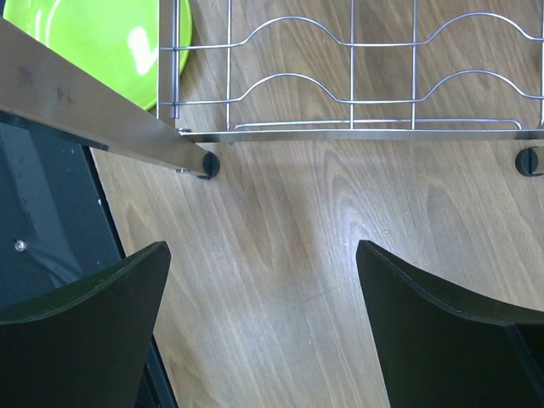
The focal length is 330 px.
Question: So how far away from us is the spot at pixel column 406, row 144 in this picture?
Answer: Its depth is about 26.8 centimetres.

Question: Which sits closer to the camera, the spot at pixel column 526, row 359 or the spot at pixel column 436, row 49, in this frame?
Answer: The closer one is the spot at pixel column 526, row 359.

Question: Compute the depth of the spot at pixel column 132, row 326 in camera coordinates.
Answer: Around 11.1 centimetres.

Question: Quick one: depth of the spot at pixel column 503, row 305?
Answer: It's about 7.7 centimetres away.

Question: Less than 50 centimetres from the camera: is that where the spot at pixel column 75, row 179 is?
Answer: yep

